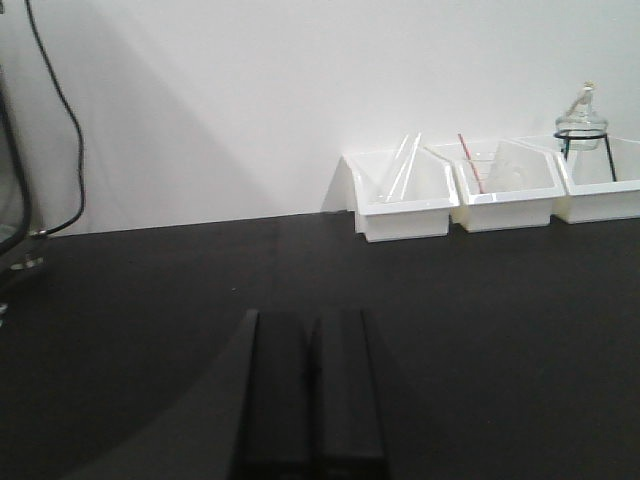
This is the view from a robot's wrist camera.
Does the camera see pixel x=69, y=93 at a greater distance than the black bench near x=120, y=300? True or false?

True

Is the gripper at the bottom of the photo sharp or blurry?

Blurry

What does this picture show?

A dark gripper reaches over a mostly empty black work surface, with white bins and a glass vessel on a stand at the back right and dark cables at the left.

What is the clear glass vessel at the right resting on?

It is resting on a dark stand with legs.

